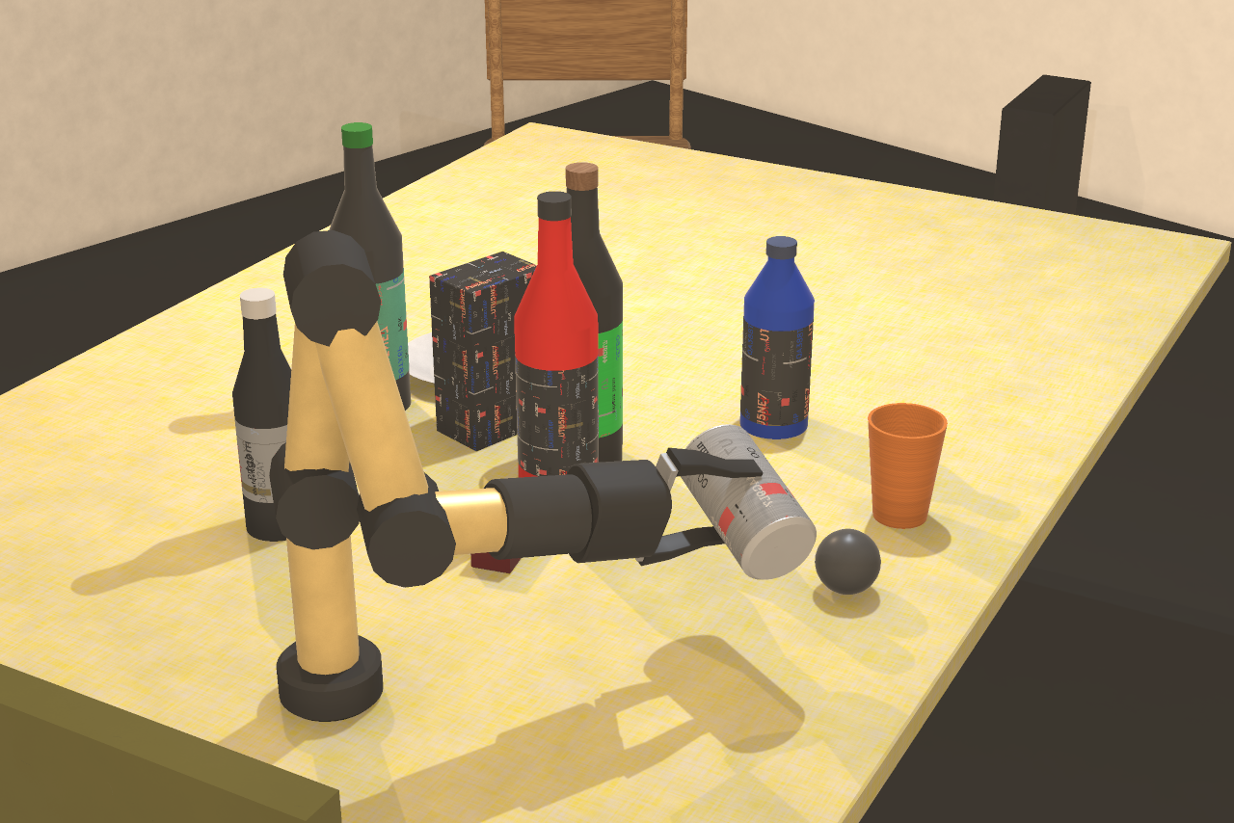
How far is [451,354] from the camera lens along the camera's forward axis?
70.58 inches

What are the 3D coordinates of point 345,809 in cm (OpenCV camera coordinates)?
(-19.6, 28.8, 131.7)

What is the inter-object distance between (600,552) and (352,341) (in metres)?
0.253

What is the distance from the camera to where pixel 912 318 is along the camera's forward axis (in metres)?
2.113

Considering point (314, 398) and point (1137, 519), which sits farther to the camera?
point (1137, 519)

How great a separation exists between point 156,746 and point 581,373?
97.7 cm

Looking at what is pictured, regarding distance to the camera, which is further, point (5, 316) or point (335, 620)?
point (5, 316)

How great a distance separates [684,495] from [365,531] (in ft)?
1.652

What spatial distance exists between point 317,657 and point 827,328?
880 millimetres

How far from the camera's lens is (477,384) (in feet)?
5.856

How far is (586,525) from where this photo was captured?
4.447 feet

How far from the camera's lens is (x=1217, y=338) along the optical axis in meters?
4.087

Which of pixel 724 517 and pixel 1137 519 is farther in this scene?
pixel 1137 519

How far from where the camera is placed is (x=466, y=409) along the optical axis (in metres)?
1.804

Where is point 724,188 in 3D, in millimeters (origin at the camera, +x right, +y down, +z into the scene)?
(148, -308, 2515)

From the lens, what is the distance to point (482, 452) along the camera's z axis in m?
1.814

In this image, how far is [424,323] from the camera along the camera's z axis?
2100 mm
